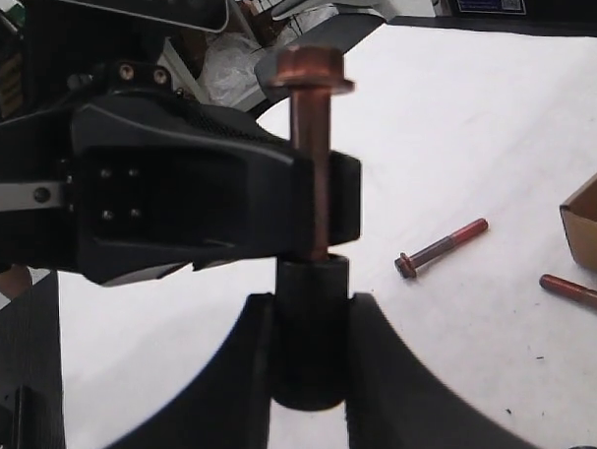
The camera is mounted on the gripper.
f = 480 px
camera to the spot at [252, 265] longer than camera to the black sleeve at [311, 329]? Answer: Yes
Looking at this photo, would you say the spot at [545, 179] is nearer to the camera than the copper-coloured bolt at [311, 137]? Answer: No
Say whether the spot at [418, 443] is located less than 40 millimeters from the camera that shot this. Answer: No
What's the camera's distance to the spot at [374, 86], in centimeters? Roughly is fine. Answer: ~63 centimeters
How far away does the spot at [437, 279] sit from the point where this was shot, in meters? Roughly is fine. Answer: ~0.35 meters
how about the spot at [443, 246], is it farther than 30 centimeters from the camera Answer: Yes
